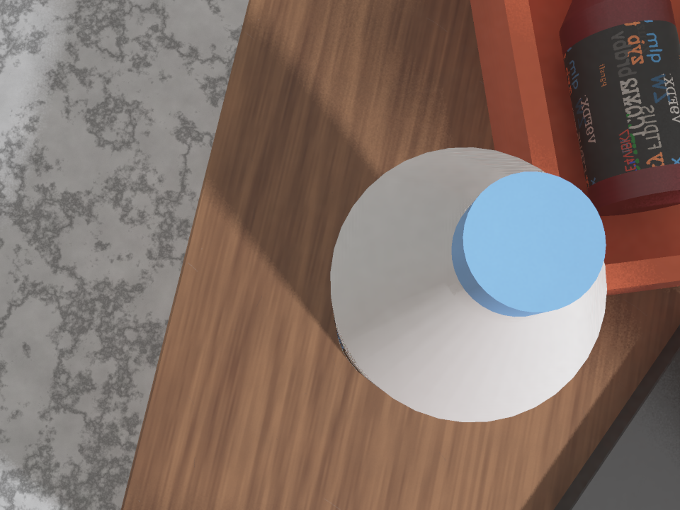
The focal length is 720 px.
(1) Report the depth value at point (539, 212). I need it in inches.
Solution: It's 6.0 inches away.
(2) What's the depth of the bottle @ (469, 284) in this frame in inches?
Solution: 6.2 inches from the camera.
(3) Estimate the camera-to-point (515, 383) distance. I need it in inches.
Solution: It's about 8.0 inches away.
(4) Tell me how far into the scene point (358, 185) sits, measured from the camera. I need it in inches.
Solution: Somewhere near 18.6 inches.
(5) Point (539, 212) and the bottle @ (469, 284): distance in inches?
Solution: Around 0.8 inches, point to point.
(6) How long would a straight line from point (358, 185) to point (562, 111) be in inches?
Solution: ~5.6 inches
